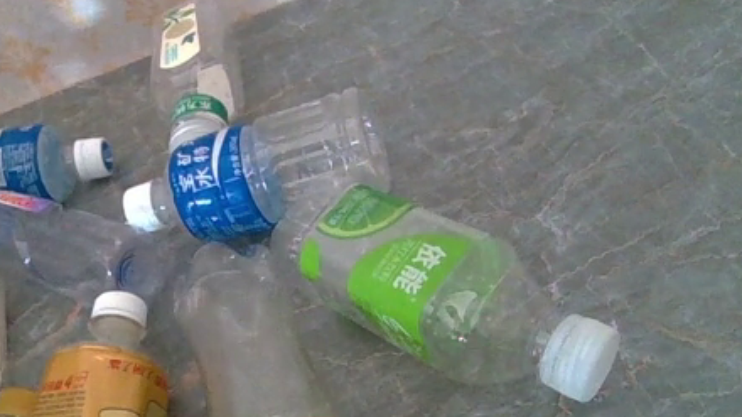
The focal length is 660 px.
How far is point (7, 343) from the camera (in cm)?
44.7
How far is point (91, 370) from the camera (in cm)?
31.5
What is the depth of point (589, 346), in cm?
24.9
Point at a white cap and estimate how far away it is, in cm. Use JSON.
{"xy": [584, 345], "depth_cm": 25.0}
